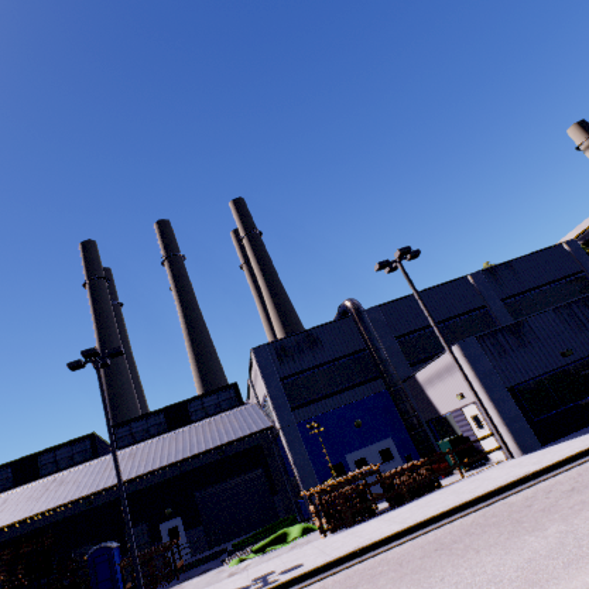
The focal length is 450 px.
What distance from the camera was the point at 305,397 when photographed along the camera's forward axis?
28670 mm

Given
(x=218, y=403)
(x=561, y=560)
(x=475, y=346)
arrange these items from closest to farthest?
(x=561, y=560) < (x=475, y=346) < (x=218, y=403)

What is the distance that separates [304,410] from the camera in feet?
92.6

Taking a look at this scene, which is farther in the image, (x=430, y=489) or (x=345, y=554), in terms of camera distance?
(x=430, y=489)

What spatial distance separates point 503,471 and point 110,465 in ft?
77.6

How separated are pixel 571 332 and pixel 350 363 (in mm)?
11813

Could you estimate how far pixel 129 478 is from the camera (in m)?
26.8

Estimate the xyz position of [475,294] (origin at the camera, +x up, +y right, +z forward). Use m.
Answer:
(0.16, 12.09, 32.70)

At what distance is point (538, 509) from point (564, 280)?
25.7 metres

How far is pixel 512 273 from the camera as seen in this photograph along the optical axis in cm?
3371

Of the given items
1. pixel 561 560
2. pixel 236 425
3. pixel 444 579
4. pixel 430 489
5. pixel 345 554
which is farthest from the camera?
pixel 236 425

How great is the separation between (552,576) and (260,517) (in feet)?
90.5

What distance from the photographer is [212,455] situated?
33.4 metres

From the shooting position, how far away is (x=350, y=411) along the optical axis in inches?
1124

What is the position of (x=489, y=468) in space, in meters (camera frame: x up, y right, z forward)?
(-7.06, 7.86, 20.66)

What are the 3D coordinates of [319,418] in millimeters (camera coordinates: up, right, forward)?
(-7275, 1303, 28173)

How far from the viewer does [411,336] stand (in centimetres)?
3103

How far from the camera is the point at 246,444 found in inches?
1340

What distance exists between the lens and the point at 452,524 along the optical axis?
1433 cm

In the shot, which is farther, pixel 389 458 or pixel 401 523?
pixel 389 458

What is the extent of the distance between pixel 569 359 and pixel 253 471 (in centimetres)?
2139

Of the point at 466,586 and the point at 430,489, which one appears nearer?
the point at 466,586

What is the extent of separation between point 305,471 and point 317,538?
596 cm
